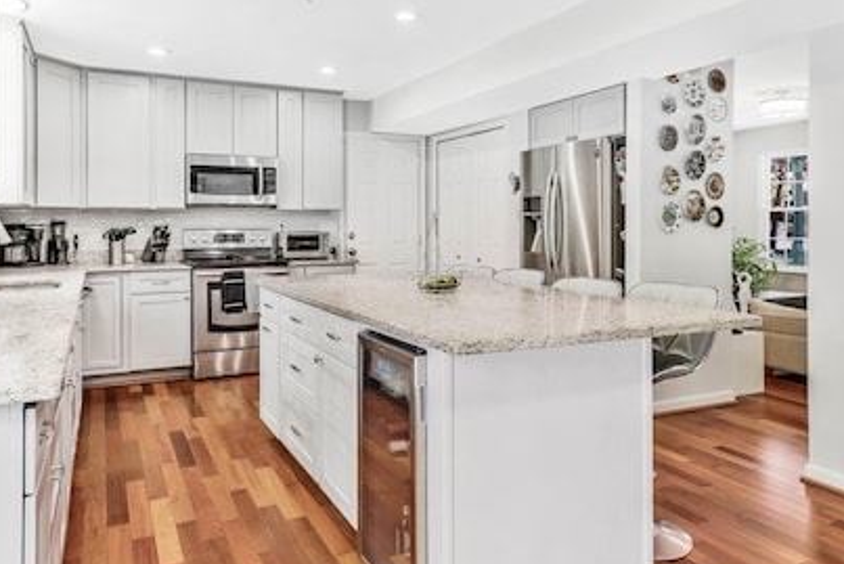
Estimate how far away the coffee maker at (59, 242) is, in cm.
495.3
